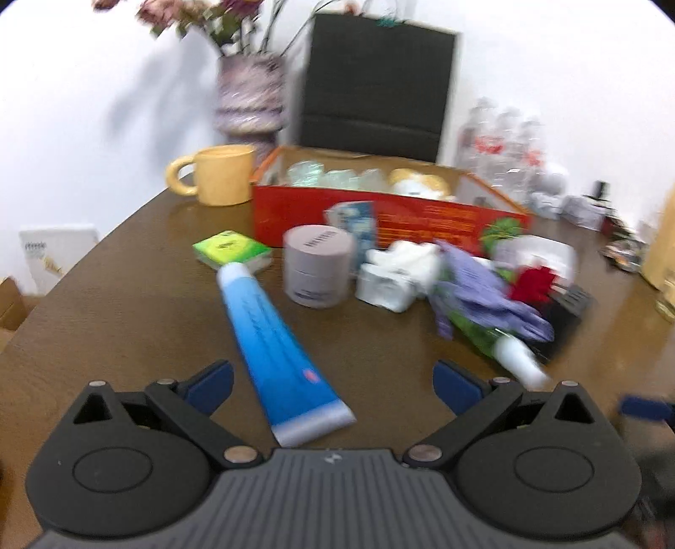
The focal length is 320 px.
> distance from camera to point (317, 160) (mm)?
483 millimetres
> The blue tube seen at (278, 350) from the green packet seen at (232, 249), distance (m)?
0.132 metres
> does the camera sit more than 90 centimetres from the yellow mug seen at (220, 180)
No
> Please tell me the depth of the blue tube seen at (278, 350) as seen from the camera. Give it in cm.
18.6 centimetres
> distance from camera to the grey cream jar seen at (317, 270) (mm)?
234 millimetres
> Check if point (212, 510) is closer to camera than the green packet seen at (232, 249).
Yes
